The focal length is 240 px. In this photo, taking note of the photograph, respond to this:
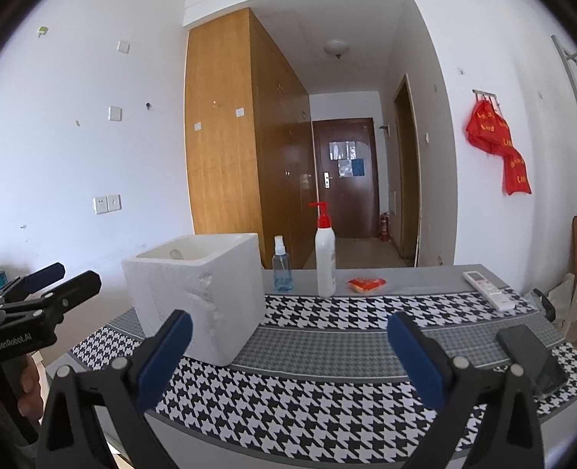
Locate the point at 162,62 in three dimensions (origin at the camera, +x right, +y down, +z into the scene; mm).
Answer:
(-931, -1295, 1217)

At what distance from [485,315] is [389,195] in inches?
141.39

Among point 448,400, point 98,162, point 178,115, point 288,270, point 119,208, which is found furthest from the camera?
point 178,115

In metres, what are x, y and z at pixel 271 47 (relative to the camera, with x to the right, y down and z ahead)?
(-0.164, -1.822, 1.766)

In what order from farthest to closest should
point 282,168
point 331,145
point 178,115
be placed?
point 331,145 > point 282,168 > point 178,115

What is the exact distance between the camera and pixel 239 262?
1.127 feet

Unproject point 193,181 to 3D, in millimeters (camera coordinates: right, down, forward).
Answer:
(-723, -410, 1672)

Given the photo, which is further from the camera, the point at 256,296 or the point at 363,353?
the point at 256,296

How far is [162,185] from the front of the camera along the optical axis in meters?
1.413

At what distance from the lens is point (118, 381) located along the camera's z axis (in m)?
0.050

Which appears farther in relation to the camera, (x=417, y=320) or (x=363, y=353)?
(x=417, y=320)

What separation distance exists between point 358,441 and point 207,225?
173.5 cm

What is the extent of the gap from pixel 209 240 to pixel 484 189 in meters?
1.514

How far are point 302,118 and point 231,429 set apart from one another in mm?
3379

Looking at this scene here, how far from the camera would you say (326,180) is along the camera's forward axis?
3879 mm

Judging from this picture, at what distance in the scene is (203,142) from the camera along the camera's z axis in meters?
1.581

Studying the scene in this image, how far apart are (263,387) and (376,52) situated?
3156 millimetres

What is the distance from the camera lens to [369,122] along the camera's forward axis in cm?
346.7

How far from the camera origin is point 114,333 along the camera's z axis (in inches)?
14.11

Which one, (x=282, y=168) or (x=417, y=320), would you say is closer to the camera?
(x=417, y=320)

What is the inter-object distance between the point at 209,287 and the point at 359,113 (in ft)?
13.279

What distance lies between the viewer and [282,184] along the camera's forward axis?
2.054 metres

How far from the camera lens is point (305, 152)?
10.394ft
